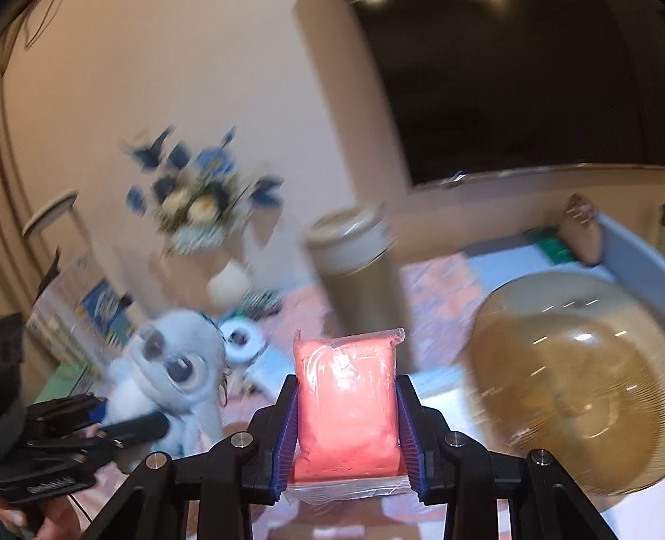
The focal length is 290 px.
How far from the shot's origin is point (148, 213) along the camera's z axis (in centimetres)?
57.4

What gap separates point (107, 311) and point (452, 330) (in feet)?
2.644

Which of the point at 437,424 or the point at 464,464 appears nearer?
the point at 464,464

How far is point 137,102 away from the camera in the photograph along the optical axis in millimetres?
443

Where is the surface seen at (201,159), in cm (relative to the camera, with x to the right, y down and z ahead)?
(-21.7, -18.9, 43.0)

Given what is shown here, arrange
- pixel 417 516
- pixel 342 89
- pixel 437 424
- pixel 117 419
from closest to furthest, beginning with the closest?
pixel 437 424 < pixel 117 419 < pixel 417 516 < pixel 342 89

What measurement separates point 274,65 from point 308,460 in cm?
55.0

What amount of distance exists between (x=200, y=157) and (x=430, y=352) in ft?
1.502

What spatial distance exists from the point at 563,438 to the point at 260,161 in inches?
23.49

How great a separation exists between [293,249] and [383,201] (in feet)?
0.664

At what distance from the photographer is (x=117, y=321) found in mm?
639

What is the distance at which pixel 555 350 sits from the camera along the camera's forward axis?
257mm

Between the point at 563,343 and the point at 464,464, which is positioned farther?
the point at 563,343

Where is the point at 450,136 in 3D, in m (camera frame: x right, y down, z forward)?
(0.164, -0.198, 0.368)

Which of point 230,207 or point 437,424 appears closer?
point 437,424

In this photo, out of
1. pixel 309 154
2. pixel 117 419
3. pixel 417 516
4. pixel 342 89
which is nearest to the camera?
pixel 117 419

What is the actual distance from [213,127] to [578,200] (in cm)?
67.0

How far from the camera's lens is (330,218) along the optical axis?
0.803ft

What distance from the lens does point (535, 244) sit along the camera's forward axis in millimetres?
473

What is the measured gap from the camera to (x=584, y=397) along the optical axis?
0.632ft

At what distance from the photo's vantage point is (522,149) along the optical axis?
0.354 m

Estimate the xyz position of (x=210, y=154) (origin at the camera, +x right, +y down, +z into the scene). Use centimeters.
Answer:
(-20.2, -19.7, 43.4)

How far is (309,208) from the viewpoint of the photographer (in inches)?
21.64
